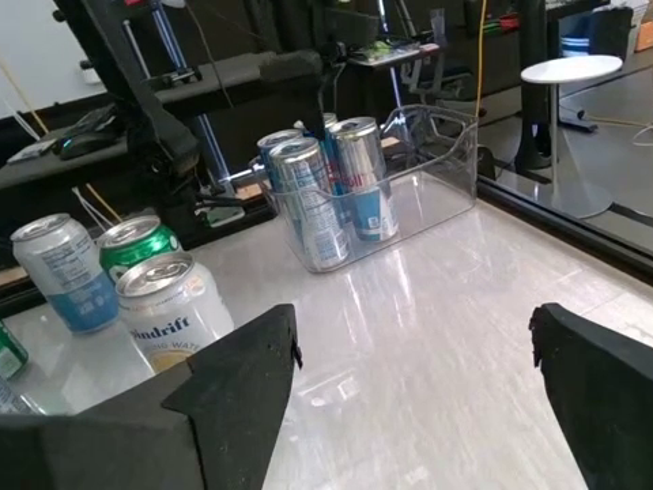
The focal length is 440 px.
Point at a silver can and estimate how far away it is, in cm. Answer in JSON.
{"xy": [355, 131], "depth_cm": 46.7}
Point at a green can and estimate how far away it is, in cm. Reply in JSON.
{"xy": [138, 238], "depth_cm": 37.2}
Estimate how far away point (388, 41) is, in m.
2.673
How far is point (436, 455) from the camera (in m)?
0.282
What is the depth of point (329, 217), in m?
0.471
